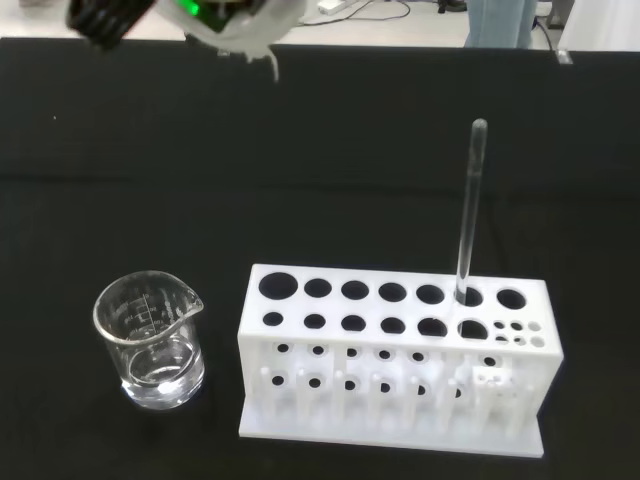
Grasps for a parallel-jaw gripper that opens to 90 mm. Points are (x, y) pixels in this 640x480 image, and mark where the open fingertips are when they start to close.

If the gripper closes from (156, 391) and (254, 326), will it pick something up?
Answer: No

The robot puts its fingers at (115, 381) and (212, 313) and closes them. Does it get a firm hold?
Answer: Yes

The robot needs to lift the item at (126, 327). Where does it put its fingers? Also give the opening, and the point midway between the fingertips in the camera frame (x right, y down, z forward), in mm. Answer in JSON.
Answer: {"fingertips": [[92, 348], [212, 307]], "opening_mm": 90, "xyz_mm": [-127, 65, 461]}

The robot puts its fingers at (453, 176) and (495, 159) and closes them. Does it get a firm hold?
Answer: Yes

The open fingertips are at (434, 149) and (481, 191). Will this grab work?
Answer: Yes

